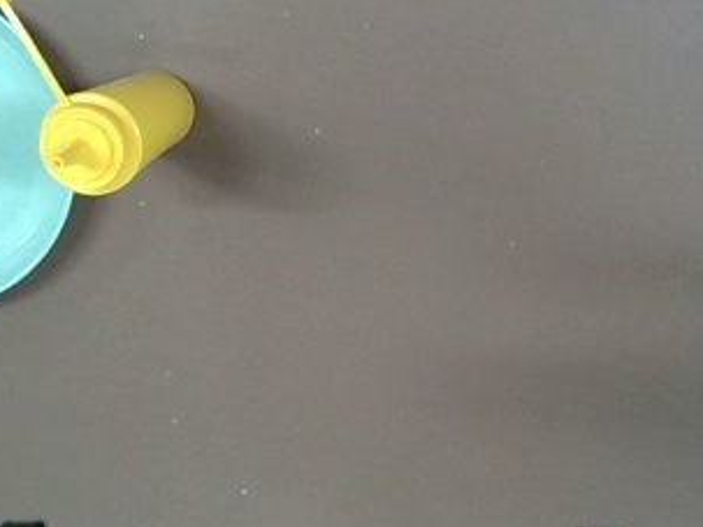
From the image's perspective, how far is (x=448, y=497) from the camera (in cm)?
61.3

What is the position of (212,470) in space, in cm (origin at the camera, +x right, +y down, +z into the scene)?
(-9.3, 13.8, 61.2)

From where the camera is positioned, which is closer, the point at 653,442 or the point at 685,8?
the point at 685,8

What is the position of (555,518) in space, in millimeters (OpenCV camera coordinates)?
(140, 174, 616)

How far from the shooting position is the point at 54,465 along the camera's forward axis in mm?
614

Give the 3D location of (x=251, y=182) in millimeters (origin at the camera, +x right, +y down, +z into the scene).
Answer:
(-61, -50, 555)

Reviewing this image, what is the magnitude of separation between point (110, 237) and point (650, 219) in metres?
0.339

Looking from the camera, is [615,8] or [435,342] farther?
[435,342]

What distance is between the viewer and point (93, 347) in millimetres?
589

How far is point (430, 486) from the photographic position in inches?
24.06

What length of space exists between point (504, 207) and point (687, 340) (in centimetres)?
15.1

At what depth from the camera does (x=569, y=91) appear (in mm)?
536

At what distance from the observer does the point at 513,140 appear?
545 millimetres

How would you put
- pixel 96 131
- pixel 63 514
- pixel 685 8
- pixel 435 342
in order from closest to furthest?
1. pixel 96 131
2. pixel 685 8
3. pixel 435 342
4. pixel 63 514

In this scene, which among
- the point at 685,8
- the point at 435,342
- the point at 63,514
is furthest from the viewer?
the point at 63,514

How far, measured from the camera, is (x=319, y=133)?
0.546 meters

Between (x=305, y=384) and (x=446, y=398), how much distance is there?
93mm

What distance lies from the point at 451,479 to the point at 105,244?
274 millimetres

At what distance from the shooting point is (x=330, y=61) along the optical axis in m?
0.534

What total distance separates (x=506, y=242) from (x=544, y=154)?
0.196 feet

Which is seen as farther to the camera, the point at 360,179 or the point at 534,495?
the point at 534,495

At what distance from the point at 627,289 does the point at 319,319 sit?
198 millimetres

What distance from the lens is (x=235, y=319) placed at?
581mm
